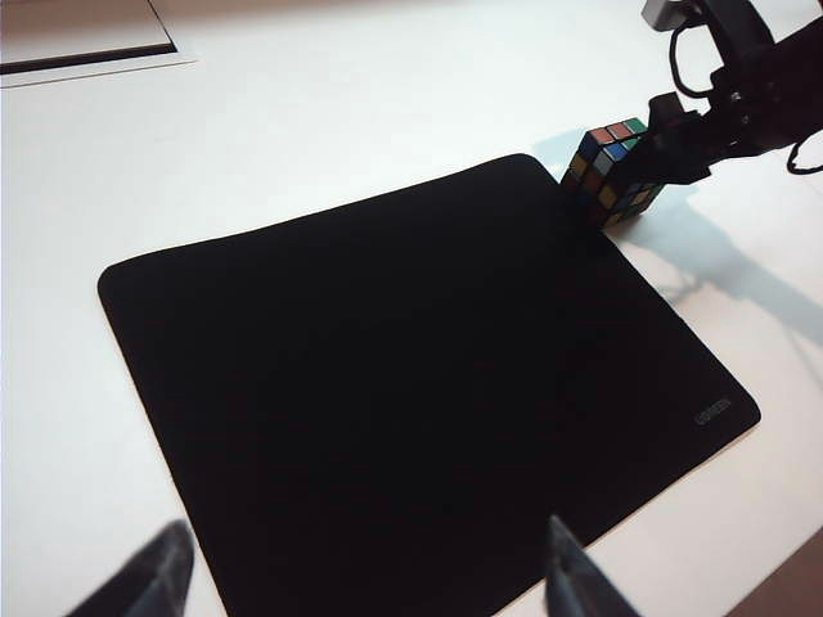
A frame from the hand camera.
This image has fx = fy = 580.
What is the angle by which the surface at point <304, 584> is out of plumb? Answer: around 89 deg
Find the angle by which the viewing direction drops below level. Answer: around 54 deg
